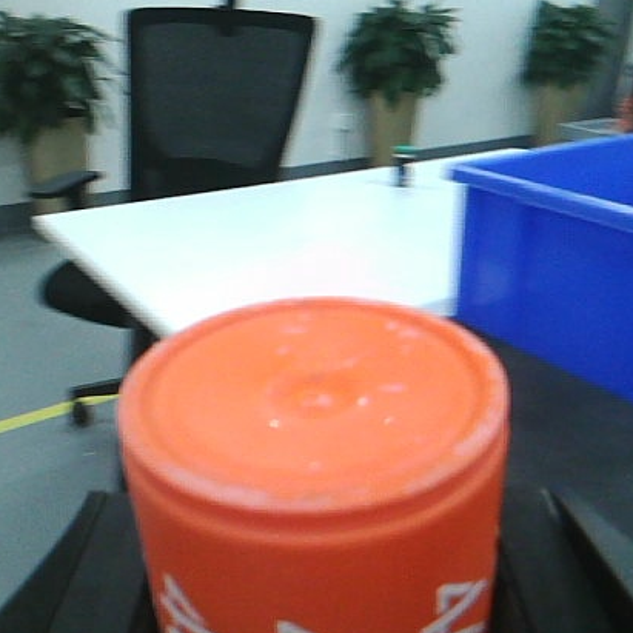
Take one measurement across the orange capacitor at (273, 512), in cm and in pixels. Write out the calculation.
Physical span ≈ 3.9 cm
Opposite edges: (134, 512), (499, 512)
Span in the image = 499 - 134 = 365 px
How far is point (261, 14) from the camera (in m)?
2.039
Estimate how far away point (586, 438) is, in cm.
64.1
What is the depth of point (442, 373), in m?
0.089
